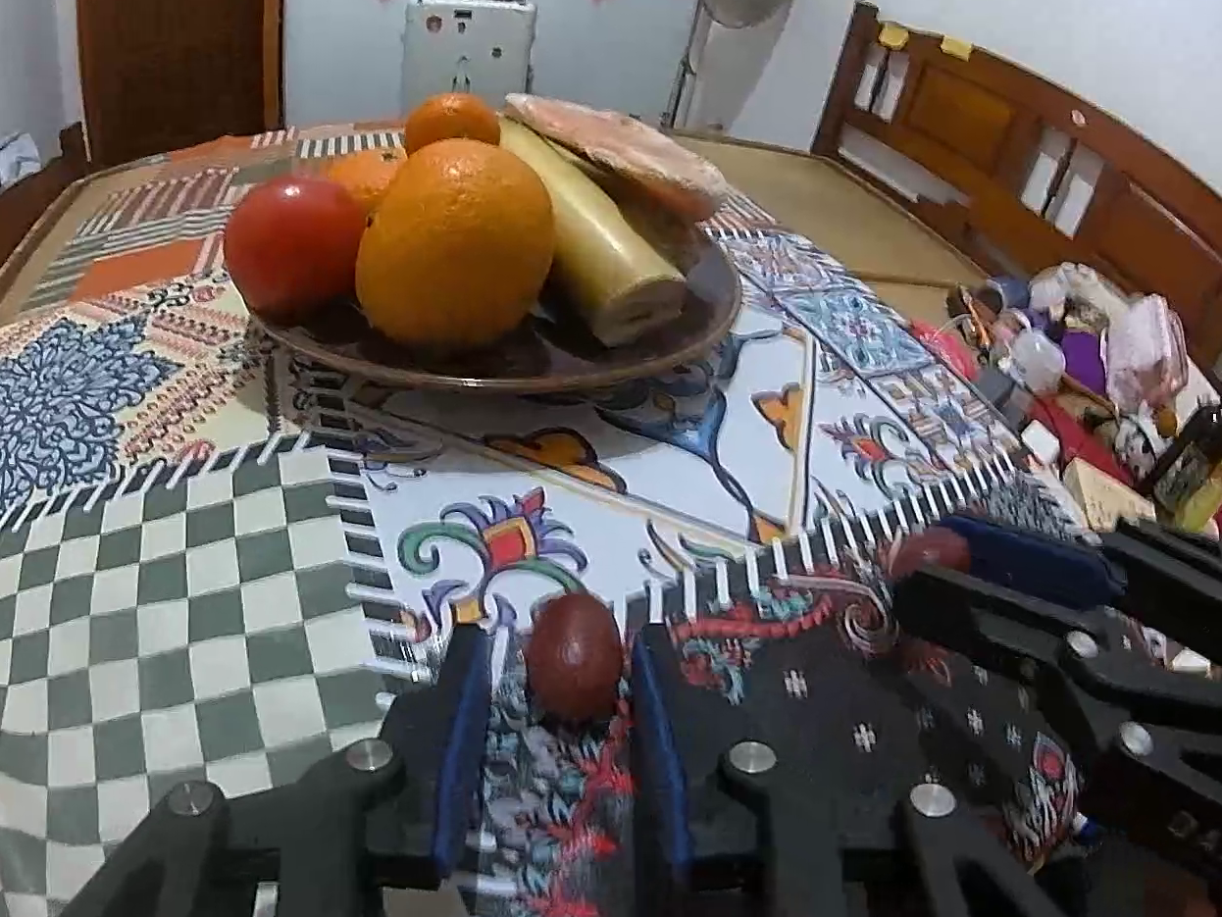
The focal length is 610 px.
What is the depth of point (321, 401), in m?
0.186
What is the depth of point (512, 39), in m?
1.338
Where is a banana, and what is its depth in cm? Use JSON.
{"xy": [602, 249], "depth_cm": 18.1}
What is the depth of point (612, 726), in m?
0.123
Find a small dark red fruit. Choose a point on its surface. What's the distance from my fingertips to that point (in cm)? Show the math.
Where the fingertips would meet: pixel (563, 648), depth ≈ 13.1 cm
Small dark red fruit: pixel (573, 658), depth ≈ 11.6 cm
Ahead = object depth − fingertip depth = 11.6 − 13.1 = -1.5 cm
Right of the fingertips ≈ 0.2 cm
Down from the fingertips ≈ -0.2 cm
Straight-line distance = √(ahead² + right² + down²) = √((-1.5)² + 0.2² + (-0.2)²) = 1.5 cm
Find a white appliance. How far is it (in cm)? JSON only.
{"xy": [470, 44], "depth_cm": 132.9}
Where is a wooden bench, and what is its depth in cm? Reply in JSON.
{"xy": [1003, 122], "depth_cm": 89.4}
